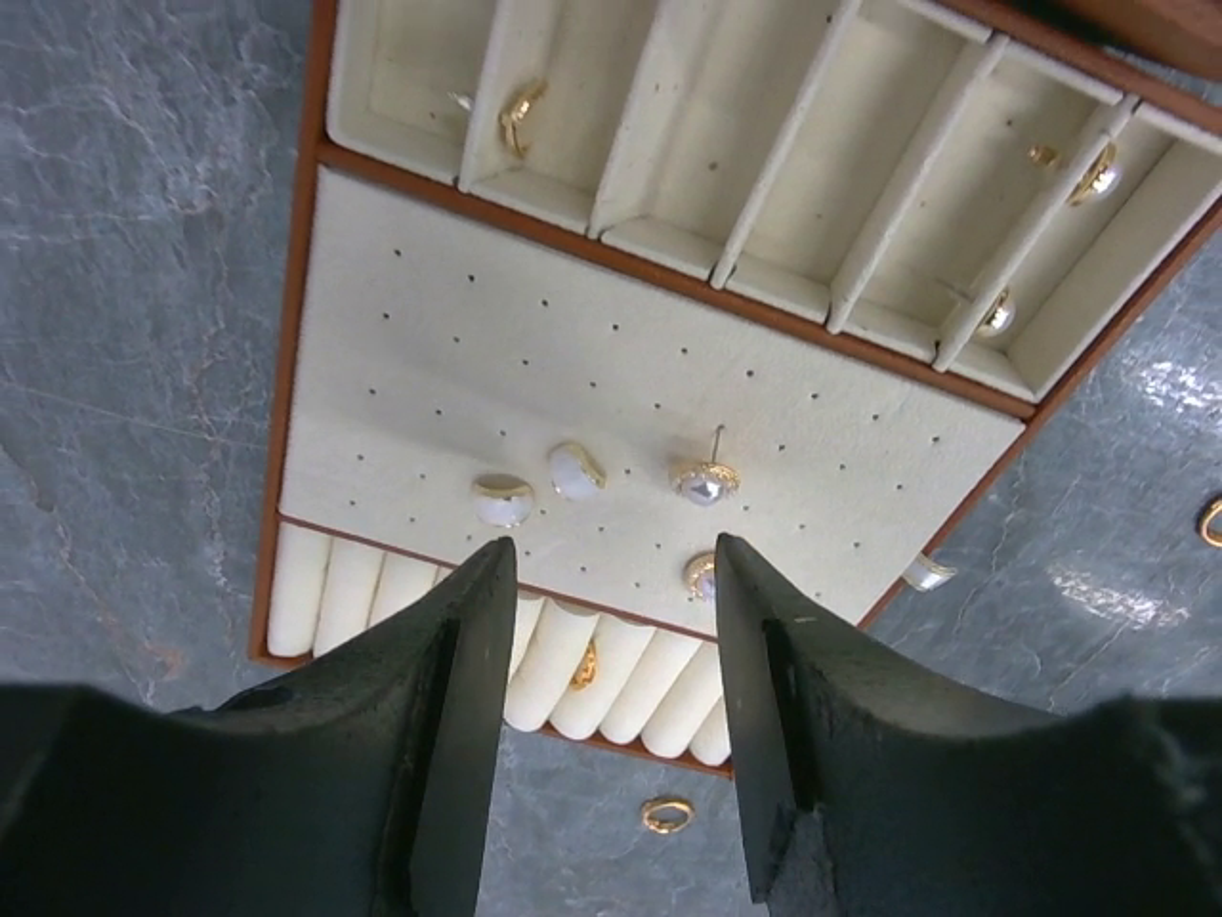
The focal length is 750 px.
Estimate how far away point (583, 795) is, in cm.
30.0
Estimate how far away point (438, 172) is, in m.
0.13
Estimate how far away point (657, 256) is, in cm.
14.0
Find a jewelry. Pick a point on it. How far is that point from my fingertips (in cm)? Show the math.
Where the fingertips would meet: pixel (613, 556), depth ≈ 14.9 cm
Jewelry: pixel (669, 812), depth ≈ 30.4 cm
Ahead = object depth − fingertip depth = 30.4 − 14.9 = 15.5 cm
Right of the fingertips ≈ 2.1 cm
Down from the fingertips ≈ 12.4 cm
Total distance = √(ahead² + right² + down²) = √(15.5² + 2.1² + 12.4²) = 20.0 cm
